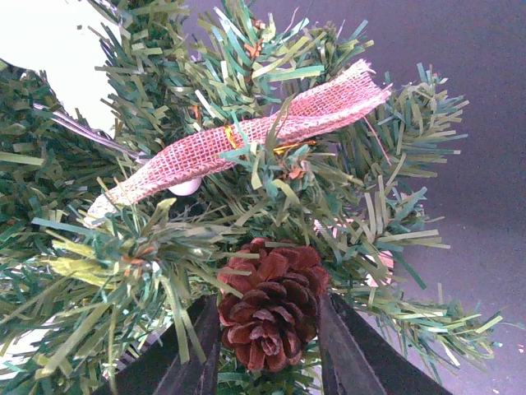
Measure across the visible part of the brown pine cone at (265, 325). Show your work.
Physical size ≈ 3.5 cm
Edge pixels: (258, 369), (279, 247)
Apparent size = √((279 - 258)² + (369 - 247)²) = 124 px
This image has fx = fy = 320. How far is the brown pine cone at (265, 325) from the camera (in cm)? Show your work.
Depth = focal length × physical size / apparent size = 320 × 3.5 / 124 = 9.0 cm
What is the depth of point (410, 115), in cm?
12.9
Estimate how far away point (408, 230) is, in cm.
10.3
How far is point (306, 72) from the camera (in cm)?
10.3
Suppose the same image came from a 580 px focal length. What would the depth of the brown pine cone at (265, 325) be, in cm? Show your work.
Depth = focal length × physical size / apparent size = 580 × 3.5 / 124 = 16.4 cm
